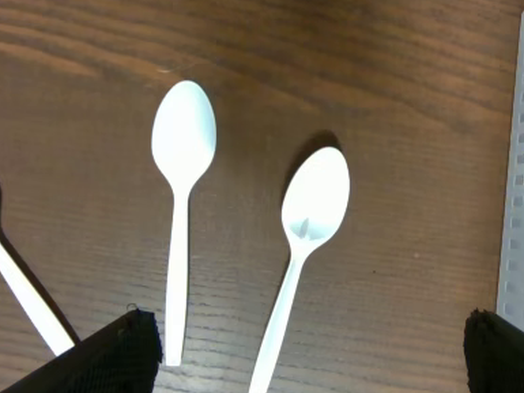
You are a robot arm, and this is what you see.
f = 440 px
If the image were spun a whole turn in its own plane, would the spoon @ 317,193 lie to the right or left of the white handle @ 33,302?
right
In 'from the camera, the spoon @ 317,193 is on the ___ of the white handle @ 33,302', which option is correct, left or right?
right
